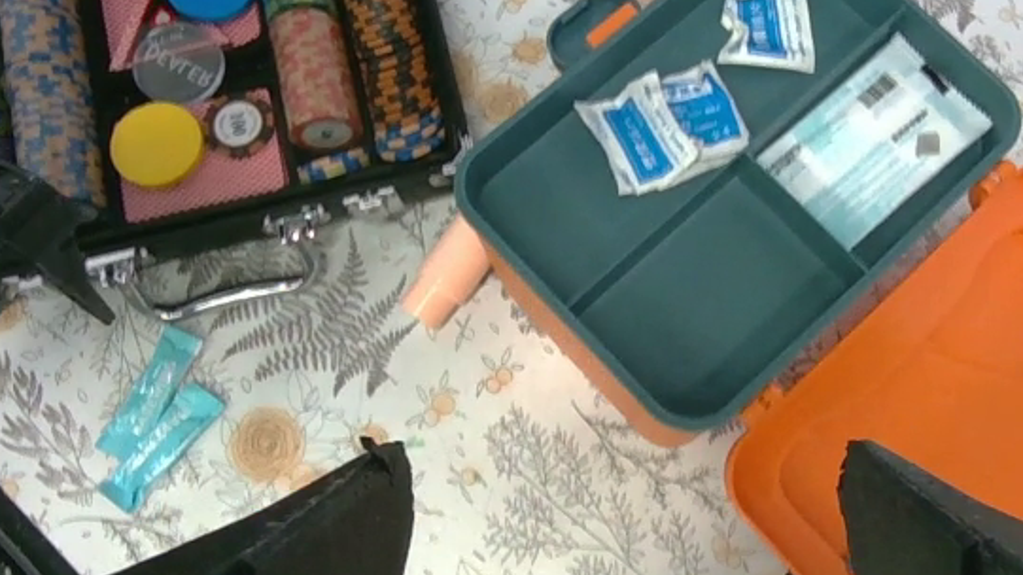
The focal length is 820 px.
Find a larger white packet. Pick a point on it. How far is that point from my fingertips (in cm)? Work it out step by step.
Where the fingertips would meet: at (625, 456), depth ≈ 14.9 cm
Larger white packet: at (868, 140), depth ≈ 37.1 cm
Ahead = object depth - fingertip depth = 37.1 - 14.9 = 22.2 cm
Right of the fingertips ≈ 11.0 cm
Down from the fingertips ≈ -11.6 cm
Distance = √(ahead² + right² + down²) = √(22.2² + 11.0² + (-11.6)²) = 27.4 cm
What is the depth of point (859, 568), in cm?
13.7
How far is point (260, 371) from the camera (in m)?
0.455
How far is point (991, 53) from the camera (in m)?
0.508
